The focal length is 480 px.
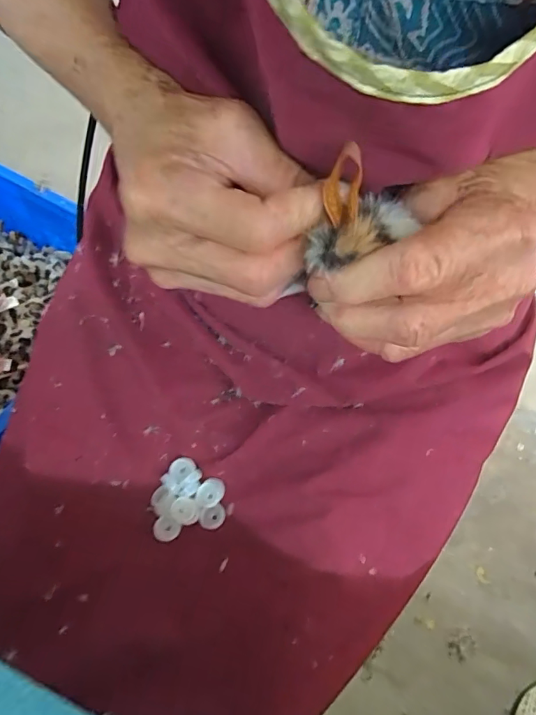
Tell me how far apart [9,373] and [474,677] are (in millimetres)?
906

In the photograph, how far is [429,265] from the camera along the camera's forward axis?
6.59 inches

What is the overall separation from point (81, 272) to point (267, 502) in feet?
0.669

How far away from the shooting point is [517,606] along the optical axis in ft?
2.678

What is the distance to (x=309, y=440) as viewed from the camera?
318 mm

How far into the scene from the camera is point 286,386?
322 mm

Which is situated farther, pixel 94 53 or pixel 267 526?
pixel 267 526

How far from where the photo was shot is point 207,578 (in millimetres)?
303

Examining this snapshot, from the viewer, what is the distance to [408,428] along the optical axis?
12.06 inches

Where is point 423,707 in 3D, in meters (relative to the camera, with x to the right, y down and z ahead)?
(0.249, 0.560, 0.762)

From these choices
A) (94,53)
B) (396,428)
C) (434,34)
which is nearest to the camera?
(434,34)

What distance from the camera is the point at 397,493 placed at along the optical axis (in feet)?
1.000

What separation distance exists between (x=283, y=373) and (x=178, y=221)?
164mm

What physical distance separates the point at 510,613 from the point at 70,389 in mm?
841

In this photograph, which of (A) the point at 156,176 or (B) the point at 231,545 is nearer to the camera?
(A) the point at 156,176

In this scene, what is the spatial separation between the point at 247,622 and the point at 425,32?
30.3cm

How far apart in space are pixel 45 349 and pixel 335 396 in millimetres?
206

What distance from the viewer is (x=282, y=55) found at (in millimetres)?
141

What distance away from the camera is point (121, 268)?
0.344m

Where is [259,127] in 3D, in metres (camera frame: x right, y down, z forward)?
(-0.003, -0.092, 0.191)

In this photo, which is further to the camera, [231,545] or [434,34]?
[231,545]

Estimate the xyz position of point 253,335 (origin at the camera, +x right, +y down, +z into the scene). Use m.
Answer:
(-0.010, -0.016, 0.336)

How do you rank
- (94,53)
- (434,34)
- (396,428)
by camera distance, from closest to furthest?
(434,34) < (94,53) < (396,428)
